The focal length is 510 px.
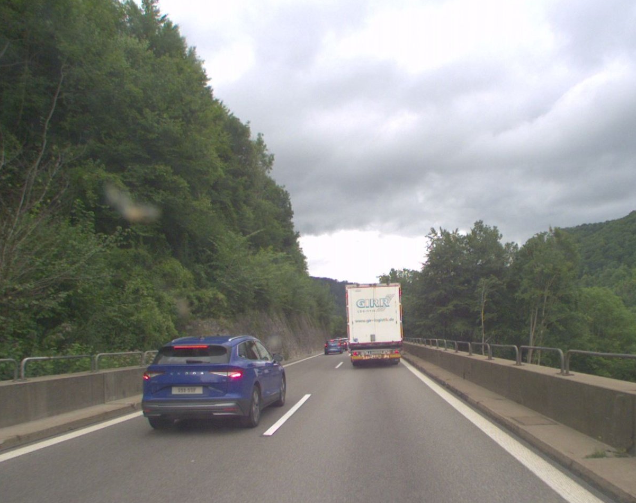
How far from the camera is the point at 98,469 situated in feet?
21.1

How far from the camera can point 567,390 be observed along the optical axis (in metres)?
7.08

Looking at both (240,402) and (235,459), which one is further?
(240,402)

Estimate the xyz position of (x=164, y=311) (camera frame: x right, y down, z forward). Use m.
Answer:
(-6.94, 2.81, 24.11)

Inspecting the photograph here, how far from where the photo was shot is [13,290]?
15.4 meters

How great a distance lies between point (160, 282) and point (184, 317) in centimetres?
197

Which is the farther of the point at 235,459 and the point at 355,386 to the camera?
the point at 355,386

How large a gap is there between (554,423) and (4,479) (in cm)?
724

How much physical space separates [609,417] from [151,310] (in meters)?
20.4

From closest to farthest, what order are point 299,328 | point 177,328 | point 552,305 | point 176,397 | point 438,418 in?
point 176,397
point 438,418
point 177,328
point 299,328
point 552,305

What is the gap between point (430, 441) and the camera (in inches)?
272

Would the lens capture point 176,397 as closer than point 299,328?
Yes

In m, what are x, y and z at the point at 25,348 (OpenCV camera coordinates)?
(-8.77, 2.94, 16.02)

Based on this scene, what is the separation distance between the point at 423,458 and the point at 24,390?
7113 millimetres

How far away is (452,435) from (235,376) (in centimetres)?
338

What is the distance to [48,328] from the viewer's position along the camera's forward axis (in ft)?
60.3

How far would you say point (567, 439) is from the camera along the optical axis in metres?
6.12

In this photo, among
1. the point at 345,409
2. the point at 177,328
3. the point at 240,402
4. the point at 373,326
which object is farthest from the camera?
the point at 177,328

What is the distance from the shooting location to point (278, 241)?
64553 mm

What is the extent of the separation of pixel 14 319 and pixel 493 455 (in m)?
13.4

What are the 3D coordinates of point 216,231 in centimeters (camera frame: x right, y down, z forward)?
(-585, -105, 3139)

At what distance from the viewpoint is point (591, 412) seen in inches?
246

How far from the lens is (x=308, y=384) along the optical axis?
16719 millimetres
